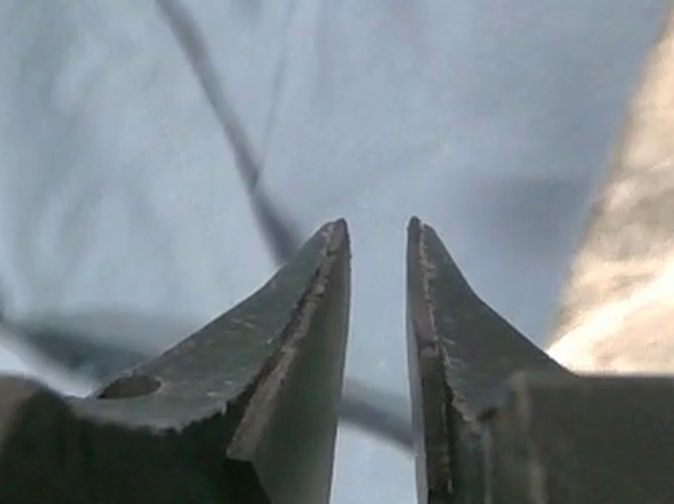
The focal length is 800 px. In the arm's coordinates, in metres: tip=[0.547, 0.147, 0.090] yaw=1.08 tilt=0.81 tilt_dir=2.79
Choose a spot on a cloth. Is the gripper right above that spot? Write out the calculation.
Cloth: at (166, 19)
Where the gripper would land: (424, 193)
Offset right in the picture ≈ -0.073 m
Offset up in the picture ≈ 0.048 m
Picture right, in the arm's axes = (cos(yaw), sin(yaw)) = (cos(1.08), sin(1.08)) = (0.471, 0.882)
Picture up, in the arm's axes = (-sin(yaw), cos(yaw)) = (-0.882, 0.471)
Move = offset right × picture right + offset up × picture up = -0.073 × (0.471, 0.882) + 0.048 × (-0.882, 0.471) = (-0.077, -0.042) m
New position = tip + move = (0.547, 0.147) + (-0.077, -0.042) = (0.470, 0.105) m
Length of the move = √((-0.077)² + (-0.042)²) = 0.088 m
Lined up (within 0.02 m)? 0.088 ≥ 0.02, so no
